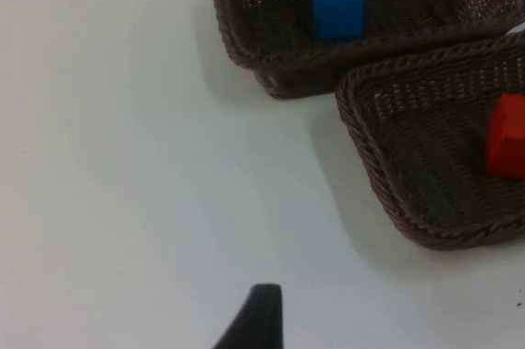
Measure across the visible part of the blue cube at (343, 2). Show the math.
Actual size ≈ 4.9 cm
Opposite edges: (314, 4), (364, 2)
Size in pixels = √((364 - 314)² + (4 - 2)²) = 50 px
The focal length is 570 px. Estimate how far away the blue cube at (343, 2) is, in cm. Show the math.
Depth = focal length × actual size / size in pixels = 570 × 4.9 / 50 = 55.9 cm
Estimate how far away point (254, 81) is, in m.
0.585
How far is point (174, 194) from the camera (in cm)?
49.4
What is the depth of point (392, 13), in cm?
62.5
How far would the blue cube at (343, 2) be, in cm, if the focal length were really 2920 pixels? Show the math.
Depth = focal length × actual size / size in pixels = 2920 × 4.9 / 50 = 286.2 cm
